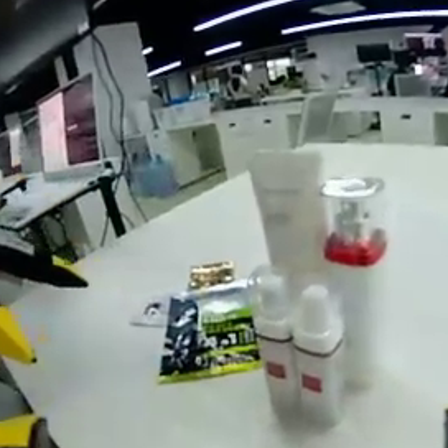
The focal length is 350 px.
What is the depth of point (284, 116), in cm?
251.4
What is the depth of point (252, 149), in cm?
277.2
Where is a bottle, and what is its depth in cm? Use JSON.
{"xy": [317, 322], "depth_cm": 19.8}
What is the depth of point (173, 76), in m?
4.940
